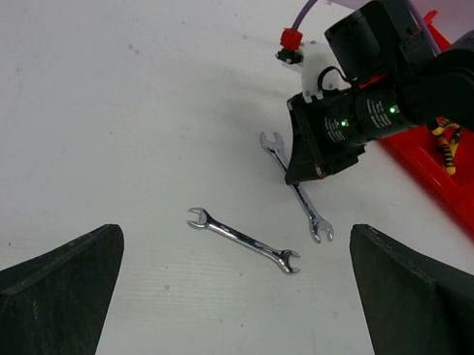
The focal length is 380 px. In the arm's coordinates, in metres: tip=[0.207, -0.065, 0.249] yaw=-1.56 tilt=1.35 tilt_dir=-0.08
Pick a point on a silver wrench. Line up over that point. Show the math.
Silver wrench: at (281, 257)
Where the gripper would land: (144, 315)
Error right in the image ≈ 0.151 m
Error up in the image ≈ 0.073 m
Image right, in the arm's axes = (cos(yaw), sin(yaw)) = (cos(-1.56), sin(-1.56)) = (0.011, -1.000)
Image up, in the arm's axes = (-sin(yaw), cos(yaw)) = (1.000, 0.011)
Move = error right · image right + error up · image up = 0.151 · (0.011, -1.000) + 0.073 · (1.000, 0.011) = (0.075, -0.150) m
Target = tip + move = (0.207, -0.065) + (0.075, -0.150) = (0.282, -0.215) m
Distance to move = √(0.075² + (-0.150)²) = 0.168 m
Lined up already (within 0.02 m)? 0.168 ≥ 0.02, so no
